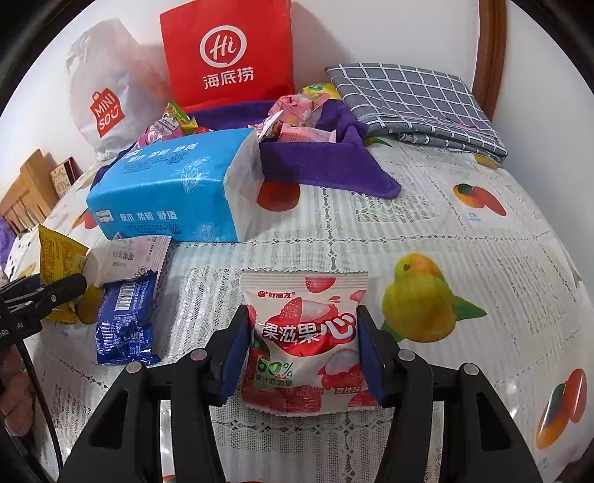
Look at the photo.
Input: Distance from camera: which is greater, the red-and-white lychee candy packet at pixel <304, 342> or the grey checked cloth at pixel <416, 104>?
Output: the grey checked cloth
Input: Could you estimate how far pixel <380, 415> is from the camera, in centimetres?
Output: 8.7 cm
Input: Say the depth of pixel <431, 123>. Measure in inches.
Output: 10.6 in
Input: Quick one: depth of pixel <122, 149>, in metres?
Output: 0.349 m
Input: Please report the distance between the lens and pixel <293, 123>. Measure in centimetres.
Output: 24.8 cm
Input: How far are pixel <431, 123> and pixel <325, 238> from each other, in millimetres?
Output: 283 mm
